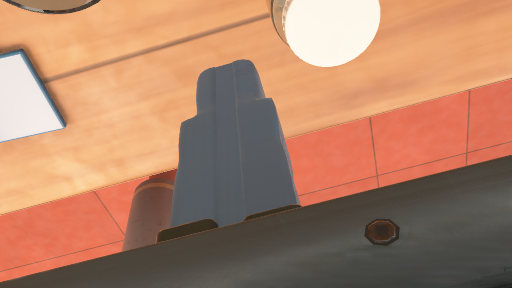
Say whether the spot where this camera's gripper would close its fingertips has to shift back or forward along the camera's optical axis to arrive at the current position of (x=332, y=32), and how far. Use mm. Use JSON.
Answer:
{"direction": "forward", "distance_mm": 98}

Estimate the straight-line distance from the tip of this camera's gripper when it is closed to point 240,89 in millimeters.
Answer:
24

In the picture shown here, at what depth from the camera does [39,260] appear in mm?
1648

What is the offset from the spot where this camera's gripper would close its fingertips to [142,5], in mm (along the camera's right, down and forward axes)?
(-82, -90, 188)

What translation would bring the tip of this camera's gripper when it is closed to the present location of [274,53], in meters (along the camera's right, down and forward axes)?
(0.025, -0.059, 0.222)

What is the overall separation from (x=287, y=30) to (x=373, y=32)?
5.1 centimetres

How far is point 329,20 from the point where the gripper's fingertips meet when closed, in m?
0.118

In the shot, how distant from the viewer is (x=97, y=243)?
1.619 meters

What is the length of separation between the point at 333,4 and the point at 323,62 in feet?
0.116

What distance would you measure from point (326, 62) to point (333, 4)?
0.116 feet

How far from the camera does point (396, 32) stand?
0.371 metres

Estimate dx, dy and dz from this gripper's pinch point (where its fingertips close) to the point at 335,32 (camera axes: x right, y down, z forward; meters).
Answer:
(0.055, -0.045, 0.098)

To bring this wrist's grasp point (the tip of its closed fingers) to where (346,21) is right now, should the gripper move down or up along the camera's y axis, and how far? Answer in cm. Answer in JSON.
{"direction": "up", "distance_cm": 5.1}

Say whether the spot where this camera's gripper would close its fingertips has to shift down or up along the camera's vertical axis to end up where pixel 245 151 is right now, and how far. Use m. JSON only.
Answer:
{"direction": "down", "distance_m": 0.022}

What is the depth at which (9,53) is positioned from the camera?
0.346 metres

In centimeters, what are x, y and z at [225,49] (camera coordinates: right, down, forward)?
(-2.6, -8.1, 36.7)

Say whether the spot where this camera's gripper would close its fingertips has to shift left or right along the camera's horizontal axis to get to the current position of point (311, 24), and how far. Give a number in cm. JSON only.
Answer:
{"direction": "right", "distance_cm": 4.0}

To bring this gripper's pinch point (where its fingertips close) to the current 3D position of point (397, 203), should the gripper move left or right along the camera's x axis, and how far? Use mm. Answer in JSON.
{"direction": "right", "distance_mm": 29}

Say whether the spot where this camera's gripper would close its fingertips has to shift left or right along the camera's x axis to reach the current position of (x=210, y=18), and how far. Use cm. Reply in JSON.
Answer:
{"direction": "left", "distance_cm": 2.9}

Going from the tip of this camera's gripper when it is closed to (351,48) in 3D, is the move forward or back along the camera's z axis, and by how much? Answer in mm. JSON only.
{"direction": "forward", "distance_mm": 105}
